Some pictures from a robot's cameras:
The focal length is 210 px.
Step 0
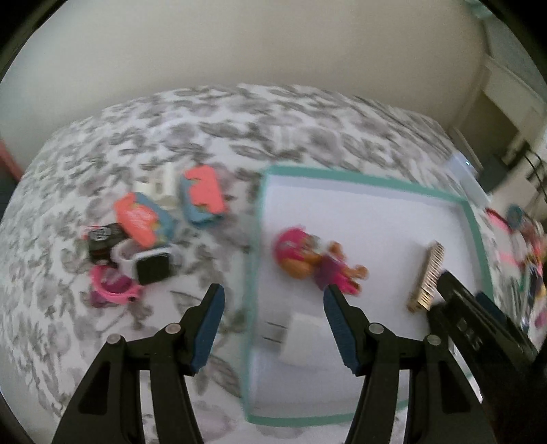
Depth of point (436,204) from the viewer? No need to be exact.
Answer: 22 cm.
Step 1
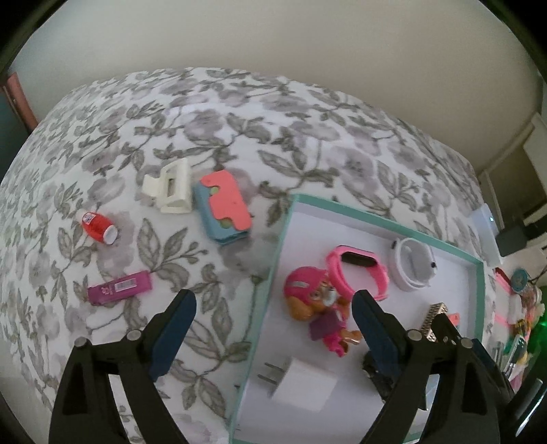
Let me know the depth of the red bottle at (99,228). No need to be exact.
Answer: 17 cm.
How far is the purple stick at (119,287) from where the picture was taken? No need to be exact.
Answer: 16 cm.
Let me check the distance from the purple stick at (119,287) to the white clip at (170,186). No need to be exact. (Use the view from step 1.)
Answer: 11 cm.
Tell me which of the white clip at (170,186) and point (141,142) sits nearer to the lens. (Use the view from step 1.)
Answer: The white clip at (170,186).
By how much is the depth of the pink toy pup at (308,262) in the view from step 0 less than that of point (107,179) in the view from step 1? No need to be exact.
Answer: 5 cm.
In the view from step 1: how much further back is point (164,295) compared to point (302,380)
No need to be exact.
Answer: 4 cm.
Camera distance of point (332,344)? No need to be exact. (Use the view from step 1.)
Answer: 13 cm.
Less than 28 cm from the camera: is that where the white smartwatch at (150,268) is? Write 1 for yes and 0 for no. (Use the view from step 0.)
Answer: 1
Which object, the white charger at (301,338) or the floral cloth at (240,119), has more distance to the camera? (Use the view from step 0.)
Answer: The floral cloth.
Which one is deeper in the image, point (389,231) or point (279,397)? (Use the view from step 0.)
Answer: Point (389,231).
